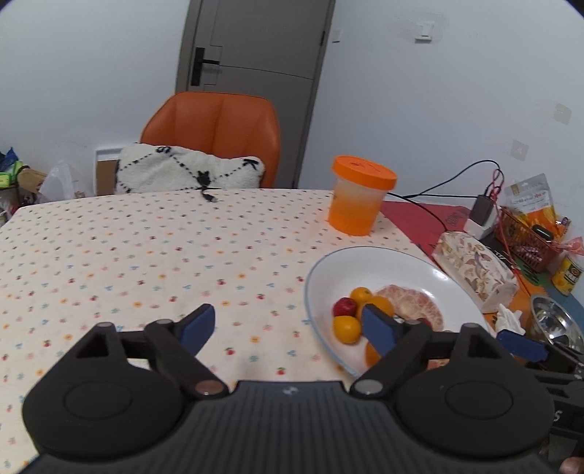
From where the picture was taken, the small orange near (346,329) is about 22.7 centimeters away.
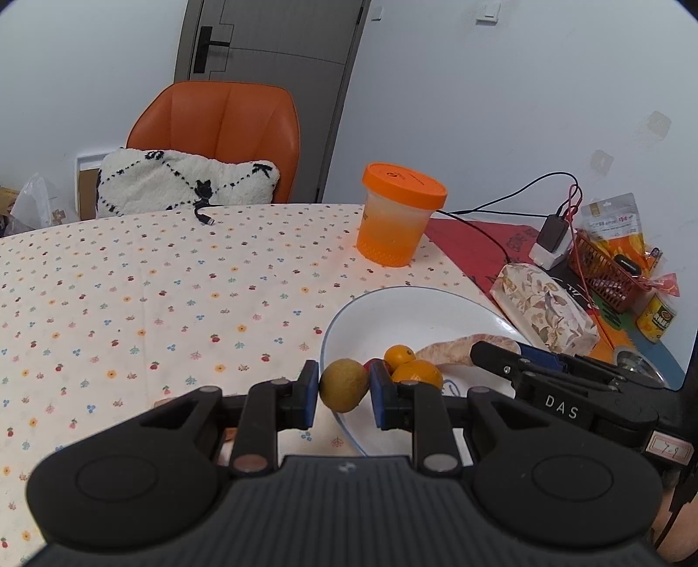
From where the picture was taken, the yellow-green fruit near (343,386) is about 13.7 centimeters away.
